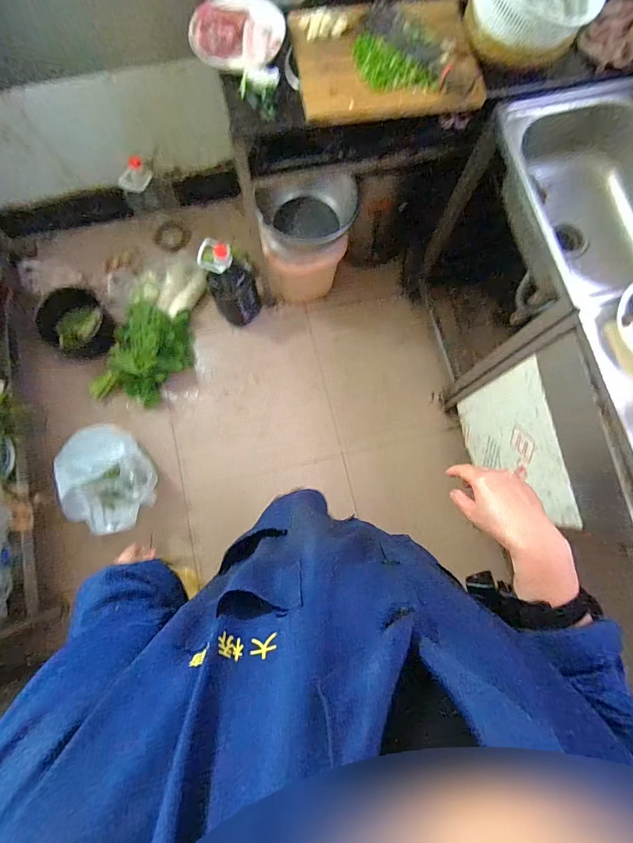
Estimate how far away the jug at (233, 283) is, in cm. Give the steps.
Edges: (206, 238), (249, 324)
Actual size ≈ 34.5 cm
Apparent size = √((249 − 206)² + (324 − 238)²) = 96 px
Focal length ≈ 380 px
Distance from the camera = focal length × actual size / apparent size = 380 × 34.5 / 96 = 136.6 cm
